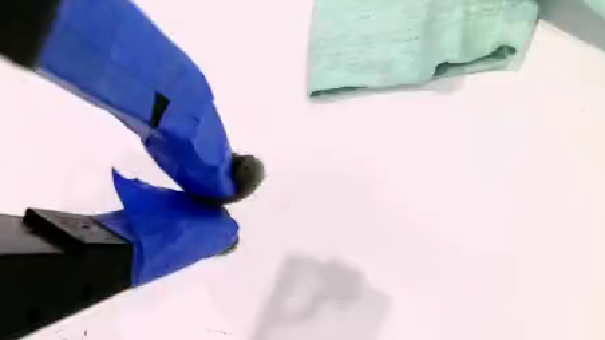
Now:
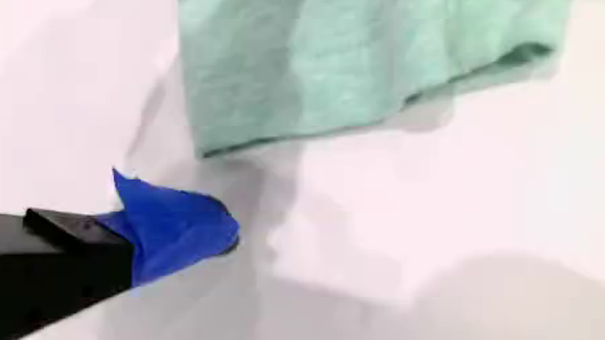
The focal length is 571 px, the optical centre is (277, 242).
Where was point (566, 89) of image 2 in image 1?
[520, 91]
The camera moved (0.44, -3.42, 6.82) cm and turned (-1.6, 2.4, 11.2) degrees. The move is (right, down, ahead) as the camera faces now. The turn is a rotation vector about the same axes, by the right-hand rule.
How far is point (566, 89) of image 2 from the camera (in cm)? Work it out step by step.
In image 1: (520, 91)
Lens distortion: too large to triangulate
Depth by eye ≈ 8.8 cm
